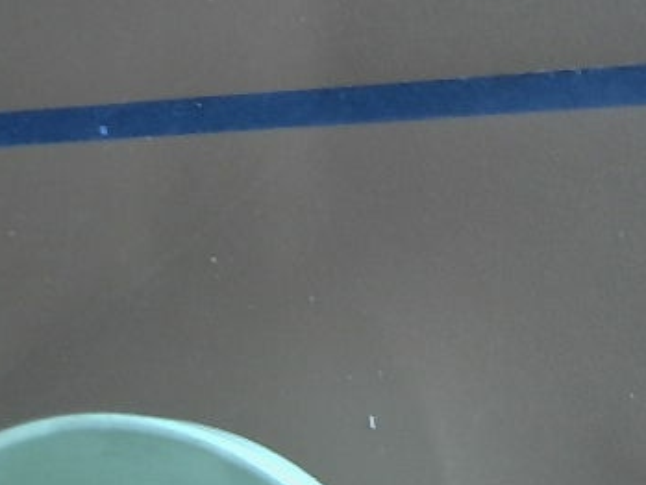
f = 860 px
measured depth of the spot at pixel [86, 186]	23.6 centimeters
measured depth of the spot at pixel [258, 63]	22.5 centimeters
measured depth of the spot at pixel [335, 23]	22.1 centimeters
